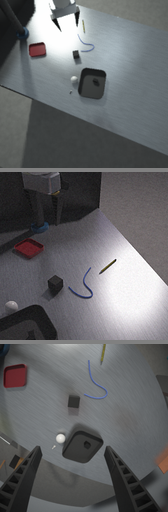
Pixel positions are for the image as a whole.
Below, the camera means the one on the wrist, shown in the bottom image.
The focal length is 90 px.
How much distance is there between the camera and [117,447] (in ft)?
1.644

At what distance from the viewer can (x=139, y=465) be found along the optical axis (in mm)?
664

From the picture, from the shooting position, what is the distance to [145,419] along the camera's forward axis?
0.438 m

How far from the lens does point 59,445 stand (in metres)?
0.438

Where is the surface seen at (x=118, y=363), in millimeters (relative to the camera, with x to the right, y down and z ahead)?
(150, -263, 290)

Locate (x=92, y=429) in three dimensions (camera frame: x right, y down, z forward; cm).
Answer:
(3.8, 0.7, 41.8)

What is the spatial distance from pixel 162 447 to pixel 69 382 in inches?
37.05

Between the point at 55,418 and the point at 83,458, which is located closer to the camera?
the point at 55,418

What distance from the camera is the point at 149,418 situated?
0.439 meters

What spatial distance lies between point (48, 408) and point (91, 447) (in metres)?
0.286

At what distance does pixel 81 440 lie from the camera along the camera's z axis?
436 mm

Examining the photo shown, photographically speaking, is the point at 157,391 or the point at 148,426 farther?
the point at 148,426

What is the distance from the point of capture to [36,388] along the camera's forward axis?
295 millimetres

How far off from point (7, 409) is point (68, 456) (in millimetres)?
391

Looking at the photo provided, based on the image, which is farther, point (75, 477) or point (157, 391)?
point (75, 477)

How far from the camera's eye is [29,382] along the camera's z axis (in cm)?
27.8

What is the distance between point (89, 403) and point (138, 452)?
0.514m

